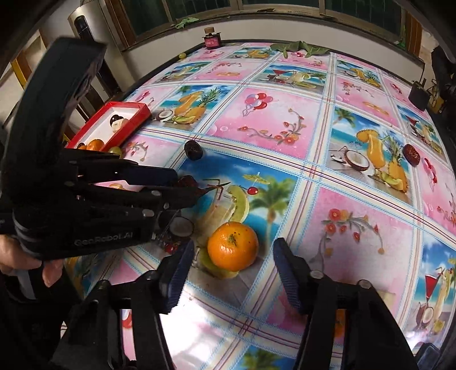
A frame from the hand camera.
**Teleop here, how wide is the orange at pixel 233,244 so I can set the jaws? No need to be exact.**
about 3cm

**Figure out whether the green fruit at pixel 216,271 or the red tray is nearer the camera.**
the green fruit

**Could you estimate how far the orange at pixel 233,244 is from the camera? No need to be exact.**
about 11cm

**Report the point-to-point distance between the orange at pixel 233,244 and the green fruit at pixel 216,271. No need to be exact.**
about 4cm

